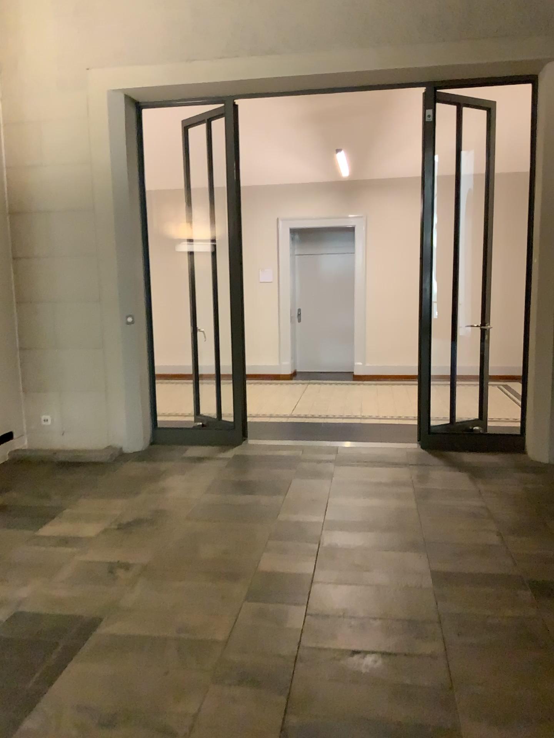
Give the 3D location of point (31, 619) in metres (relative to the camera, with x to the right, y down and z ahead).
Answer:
(-1.12, 1.19, 2.82)

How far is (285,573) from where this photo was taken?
3.19 meters

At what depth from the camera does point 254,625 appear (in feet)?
8.92

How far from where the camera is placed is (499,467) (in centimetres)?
478

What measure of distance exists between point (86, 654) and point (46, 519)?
1.62 m

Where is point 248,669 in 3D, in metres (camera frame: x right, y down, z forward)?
(-0.11, 1.22, 2.43)

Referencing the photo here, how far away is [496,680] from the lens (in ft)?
7.59

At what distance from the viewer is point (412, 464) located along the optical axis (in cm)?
494

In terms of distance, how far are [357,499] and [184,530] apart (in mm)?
1211

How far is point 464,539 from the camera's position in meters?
3.53

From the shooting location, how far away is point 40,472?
4902 mm

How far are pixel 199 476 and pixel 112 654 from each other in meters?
2.25

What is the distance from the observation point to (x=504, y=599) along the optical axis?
2871mm

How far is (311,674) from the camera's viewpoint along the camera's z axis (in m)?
2.38

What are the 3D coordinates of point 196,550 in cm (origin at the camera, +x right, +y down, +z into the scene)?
(-45, 108, 348)

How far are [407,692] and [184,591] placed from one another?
3.99 feet

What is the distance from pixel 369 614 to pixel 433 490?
172 centimetres
